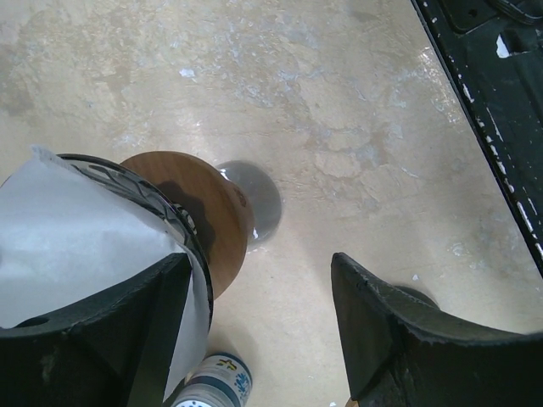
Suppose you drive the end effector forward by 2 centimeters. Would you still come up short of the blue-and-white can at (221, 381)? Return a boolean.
False
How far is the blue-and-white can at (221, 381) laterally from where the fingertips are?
45 millimeters to the left.
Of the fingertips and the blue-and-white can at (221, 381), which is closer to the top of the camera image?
The fingertips.
